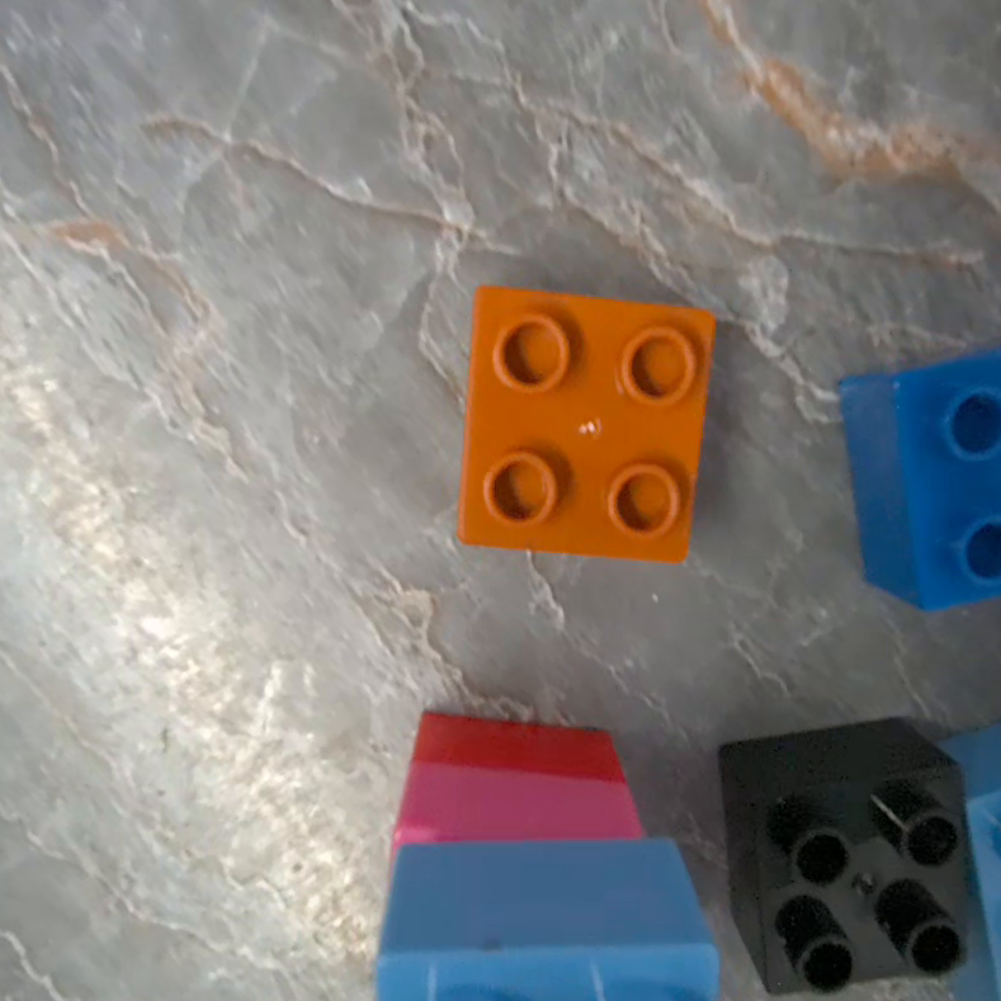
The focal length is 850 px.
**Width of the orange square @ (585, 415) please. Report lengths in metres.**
Around 0.031 meters, I'd say.

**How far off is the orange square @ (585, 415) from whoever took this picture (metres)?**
Somewhere near 0.111 meters.

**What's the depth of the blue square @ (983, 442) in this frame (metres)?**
About 0.113 meters from the camera.

